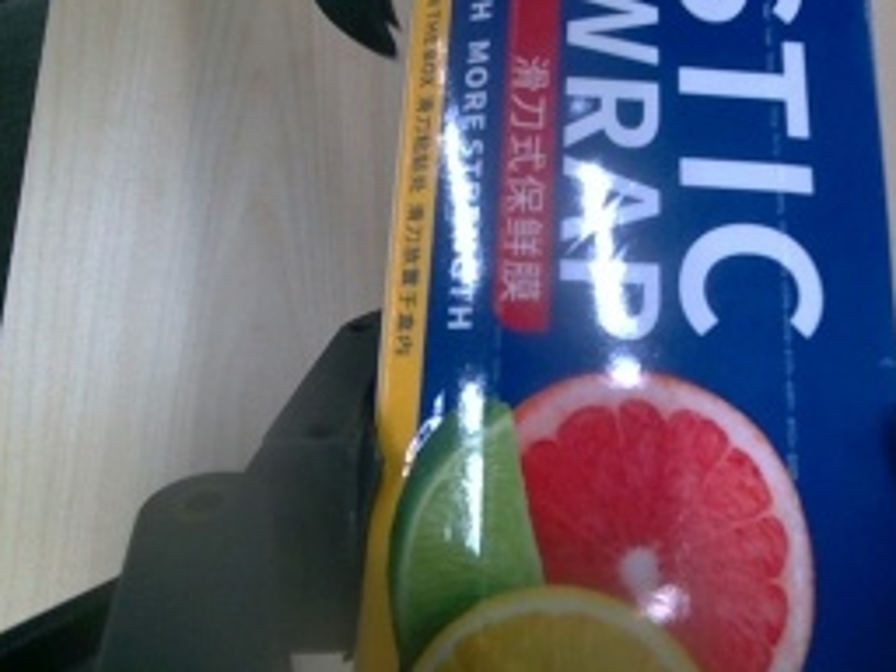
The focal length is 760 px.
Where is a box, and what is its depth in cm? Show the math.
Location: (673, 211)
Edges: (386, 314), (894, 314)
Size in the image = 894 - 386 = 508 px
Actual size ≈ 4.5 cm
Depth = focal length * actual size / size in the image = 760 * 4.5 / 508 = 6.7 cm
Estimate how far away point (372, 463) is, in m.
0.07
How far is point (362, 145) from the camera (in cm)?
22.0
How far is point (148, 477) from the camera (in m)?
0.19
